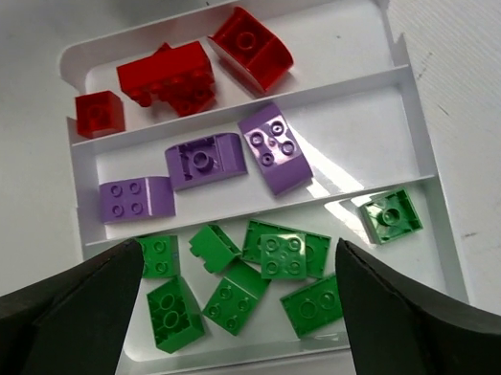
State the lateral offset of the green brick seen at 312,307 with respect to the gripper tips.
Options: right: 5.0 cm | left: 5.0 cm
right: 5.0 cm
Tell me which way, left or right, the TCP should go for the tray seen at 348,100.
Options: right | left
right
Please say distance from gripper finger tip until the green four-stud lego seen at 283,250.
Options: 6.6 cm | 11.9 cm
11.9 cm
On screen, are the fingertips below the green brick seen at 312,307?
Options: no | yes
no
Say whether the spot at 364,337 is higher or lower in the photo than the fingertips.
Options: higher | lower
lower
